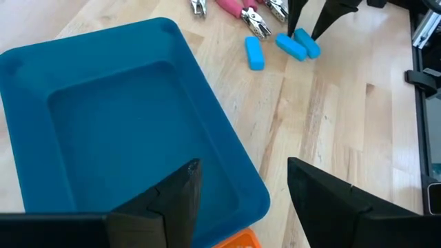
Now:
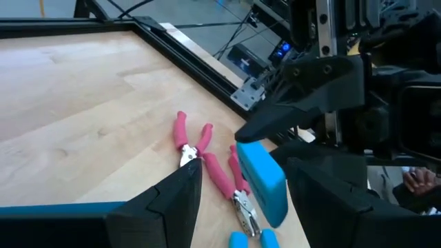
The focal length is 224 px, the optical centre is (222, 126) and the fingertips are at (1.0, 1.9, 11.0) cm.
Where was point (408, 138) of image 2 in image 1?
out of view
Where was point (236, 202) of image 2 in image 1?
[246, 18]
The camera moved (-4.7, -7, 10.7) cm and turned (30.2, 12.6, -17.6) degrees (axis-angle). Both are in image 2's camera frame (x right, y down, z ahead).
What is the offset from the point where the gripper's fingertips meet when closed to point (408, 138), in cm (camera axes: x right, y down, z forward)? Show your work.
Same point in image 1: out of view, so can't triangulate
Depth: about 13.7 cm
Right of the camera: about 11.6 cm
Down from the camera: about 0.7 cm
Offset = (right, down, depth) - fingertips = (11.6, 0.7, 13.7) - (1.0, 1.9, 11.0) = (10.6, -1.2, 2.7) cm
Between the fingers? no
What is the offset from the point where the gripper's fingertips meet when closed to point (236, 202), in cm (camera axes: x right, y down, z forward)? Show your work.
Same point in image 1: (246, 18)
Lens distortion: small
With the camera's turn undone = (246, 18) rotated by (-30.2, -12.6, 17.6) degrees = (207, 146)
Disparity in y = 146 - 202 = -56 px
Pixels from centre = 146 - 126 = 20 px
Depth = (focal length * move down - pixels from centre * move ahead) / disparity = (224 * (-7) - 20 * 10.7) / (-56) = (-1568 - 214) / (-56) = -1782 / (-56) = 31.8 cm
Right of the camera = (x - centre x) * depth / focal length = (236 - 222) * 31.8 / 224 = 2.0 cm
Down from the camera = (y - centre y) * depth / focal length = (202 - 126) * 31.8 / 224 = 10.8 cm
Offset = (right, down, depth) - fingertips = (2.0, 10.8, 31.8) - (1.0, 1.9, 11.0) = (1.0, 8.9, 20.8) cm
Between the fingers? no
